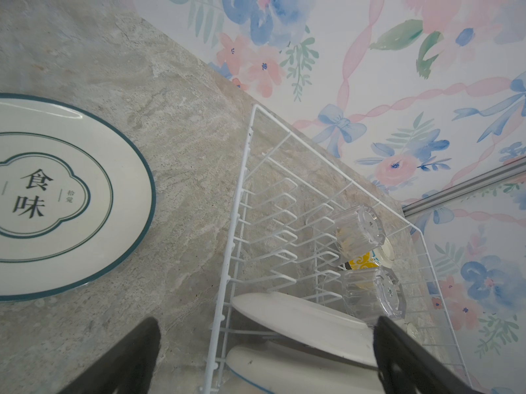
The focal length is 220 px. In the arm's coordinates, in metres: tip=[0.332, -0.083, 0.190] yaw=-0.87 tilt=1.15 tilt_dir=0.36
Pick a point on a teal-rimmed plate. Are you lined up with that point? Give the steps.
Teal-rimmed plate: at (42, 239)
Where the gripper would land if it went straight down: (155, 344)
Error right in the picture ≈ -0.113 m
Error up in the picture ≈ 0.072 m
Picture right, in the arm's axes = (cos(yaw), sin(yaw)) = (cos(-0.87), sin(-0.87)) = (0.645, -0.764)
Picture up, in the arm's axes = (-sin(yaw), cos(yaw)) = (0.764, 0.645)
Move = error right × picture right + error up × picture up = -0.113 × (0.645, -0.764) + 0.072 × (0.764, 0.645) = (-0.018, 0.133) m
Target = tip + move = (0.332, -0.083) + (-0.018, 0.133) = (0.314, 0.050) m
Distance to move = √((-0.018)² + 0.133²) = 0.134 m
Lined up (within 0.02 m)? 0.134 ≥ 0.02, so no
